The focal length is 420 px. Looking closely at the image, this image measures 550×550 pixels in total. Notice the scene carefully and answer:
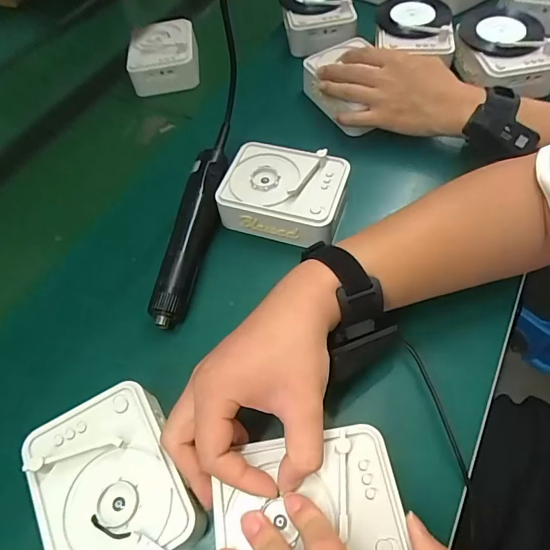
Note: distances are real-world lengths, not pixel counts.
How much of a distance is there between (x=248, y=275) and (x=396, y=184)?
0.232 metres

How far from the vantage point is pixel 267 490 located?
282 mm

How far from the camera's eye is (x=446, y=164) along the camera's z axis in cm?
50.5

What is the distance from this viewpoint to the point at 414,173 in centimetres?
51.6

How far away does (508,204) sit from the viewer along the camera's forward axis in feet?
1.159

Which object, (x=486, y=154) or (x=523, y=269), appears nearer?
(x=523, y=269)

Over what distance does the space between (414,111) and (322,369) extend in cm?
34.0

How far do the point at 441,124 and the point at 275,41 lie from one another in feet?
0.943

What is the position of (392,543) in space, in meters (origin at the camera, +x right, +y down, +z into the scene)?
(0.076, 0.173, 0.273)

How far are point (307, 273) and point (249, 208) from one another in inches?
5.72

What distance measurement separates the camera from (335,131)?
0.551 m

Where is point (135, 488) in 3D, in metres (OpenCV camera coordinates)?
(-0.099, 0.152, 0.300)

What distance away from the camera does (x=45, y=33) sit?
777mm

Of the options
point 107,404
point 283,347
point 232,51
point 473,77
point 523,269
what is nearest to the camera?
point 283,347

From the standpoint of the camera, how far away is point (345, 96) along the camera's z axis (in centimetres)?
49.9

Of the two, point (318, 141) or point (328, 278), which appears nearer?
point (328, 278)

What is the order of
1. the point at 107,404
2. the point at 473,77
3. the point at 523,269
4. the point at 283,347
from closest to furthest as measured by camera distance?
the point at 283,347 < the point at 107,404 < the point at 523,269 < the point at 473,77

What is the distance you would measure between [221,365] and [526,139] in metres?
0.381

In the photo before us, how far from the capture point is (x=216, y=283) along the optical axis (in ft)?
1.376

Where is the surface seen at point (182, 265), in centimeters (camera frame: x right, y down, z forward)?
(-9.0, -0.9, 41.0)

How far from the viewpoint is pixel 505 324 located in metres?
0.386

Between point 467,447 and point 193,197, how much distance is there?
34.4cm
